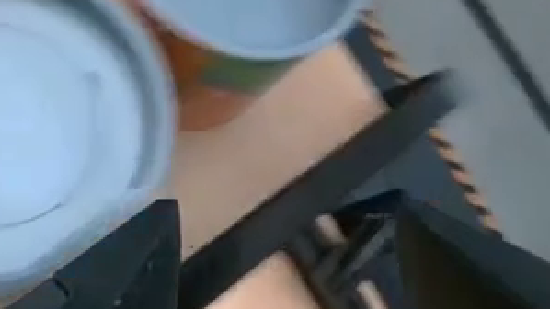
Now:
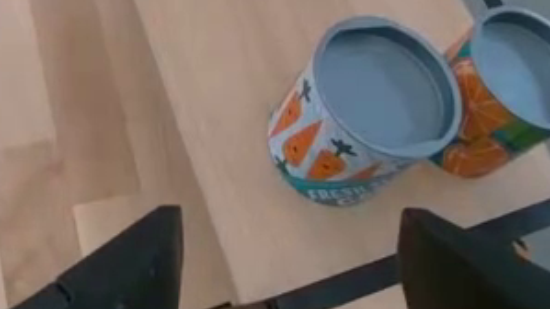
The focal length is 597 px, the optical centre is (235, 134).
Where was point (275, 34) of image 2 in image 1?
out of view
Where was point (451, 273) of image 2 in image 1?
on the gripper
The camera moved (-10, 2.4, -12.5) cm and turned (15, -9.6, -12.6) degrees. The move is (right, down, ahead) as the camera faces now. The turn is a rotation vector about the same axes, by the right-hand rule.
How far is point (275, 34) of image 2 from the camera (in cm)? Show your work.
In image 1: out of view, so can't triangulate
Estimated depth ≈ 30.5 cm
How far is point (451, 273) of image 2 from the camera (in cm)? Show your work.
In image 1: it moves with the camera, so can't triangulate
Estimated depth ≈ 8.4 cm
